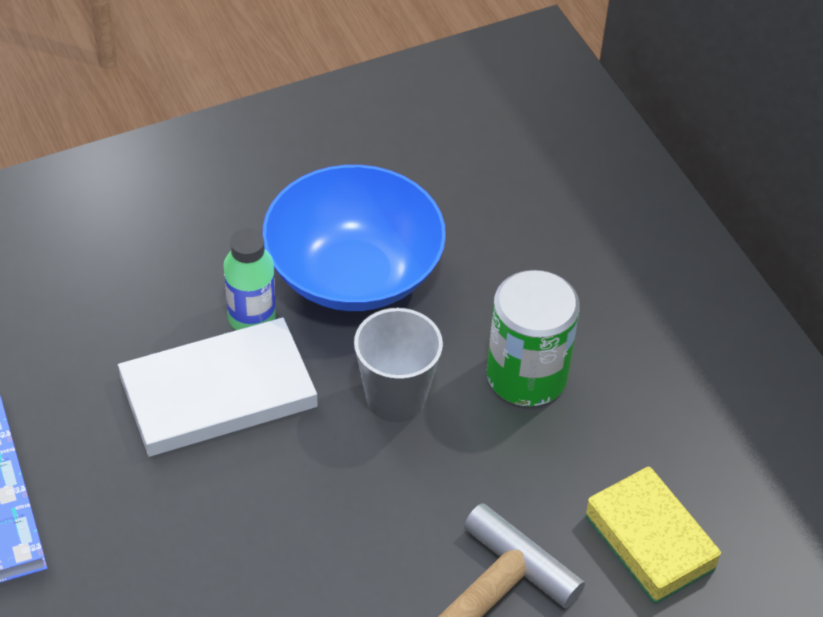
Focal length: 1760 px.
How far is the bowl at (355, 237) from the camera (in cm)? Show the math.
Real size ≈ 16.8 cm
Edges: (264, 237), (444, 237)
Size in the image = 444 − 264 = 180 px
Depth = focal length × real size ÷ size in the image = 1760 × 16.8 ÷ 180 = 164.3 cm
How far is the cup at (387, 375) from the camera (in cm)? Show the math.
Real size ≈ 9.9 cm
Edges: (376, 414), (408, 309)
Size in the image = √((408 − 376)² + (414 − 309)²) = 110 px
Depth = focal length × real size ÷ size in the image = 1760 × 9.9 ÷ 110 = 158.4 cm
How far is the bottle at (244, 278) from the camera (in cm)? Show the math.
Real size ≈ 4.3 cm
Edges: (225, 280), (273, 276)
Size in the image = √((273 − 225)² + (280 − 276)²) = 48 px
Depth = focal length × real size ÷ size in the image = 1760 × 4.3 ÷ 48 = 157.7 cm
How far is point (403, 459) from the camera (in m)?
1.539
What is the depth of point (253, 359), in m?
1.577
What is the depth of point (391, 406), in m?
1.540
